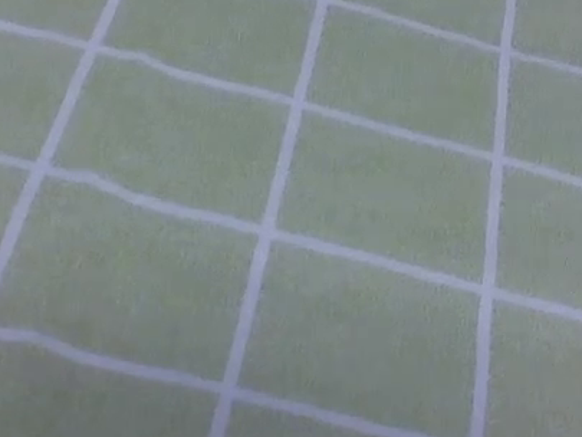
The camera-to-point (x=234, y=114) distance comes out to 28.5 centimetres.
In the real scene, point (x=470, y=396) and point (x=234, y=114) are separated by 8.2 centimetres, point to point.
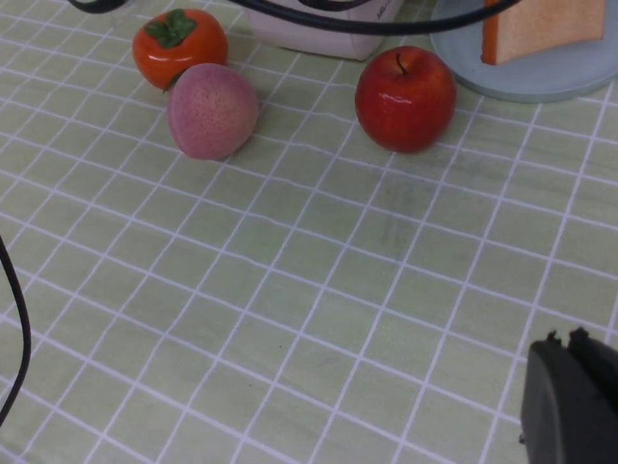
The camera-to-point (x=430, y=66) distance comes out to 44.5 centimetres.
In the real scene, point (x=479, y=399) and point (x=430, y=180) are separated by 18.1 centimetres, point to point.
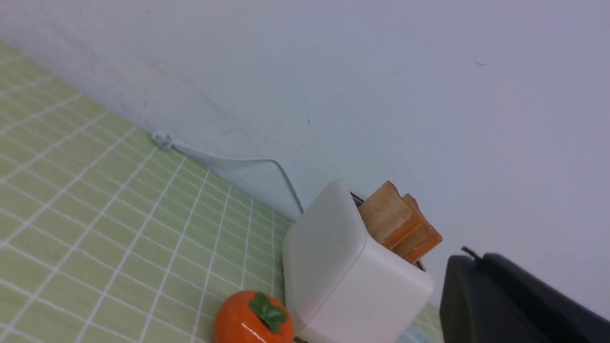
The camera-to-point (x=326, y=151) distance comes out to 84.0 centimetres.
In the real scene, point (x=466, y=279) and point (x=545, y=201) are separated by 92.0 centimetres, point to point.
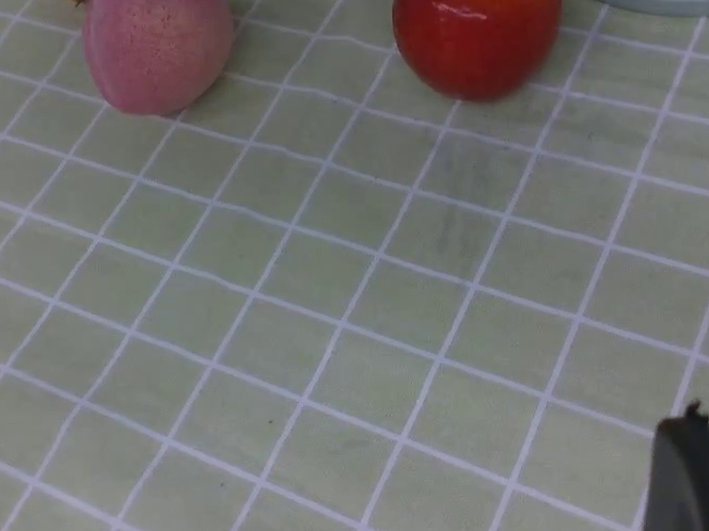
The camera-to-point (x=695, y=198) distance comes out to 44.0 centimetres.
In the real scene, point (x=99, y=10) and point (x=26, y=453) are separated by 22.1 centimetres, point to point.
